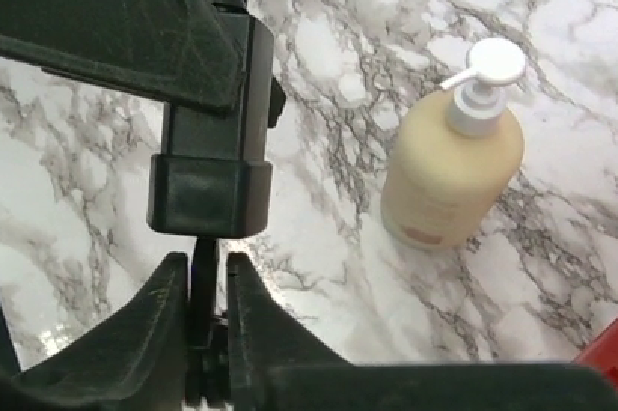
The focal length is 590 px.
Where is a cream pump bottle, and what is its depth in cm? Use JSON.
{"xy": [451, 157], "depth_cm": 35.8}
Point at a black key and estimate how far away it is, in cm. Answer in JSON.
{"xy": [205, 285], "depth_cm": 13.4}
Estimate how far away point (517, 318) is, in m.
0.429
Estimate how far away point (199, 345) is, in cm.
13.2
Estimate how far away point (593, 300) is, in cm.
42.9
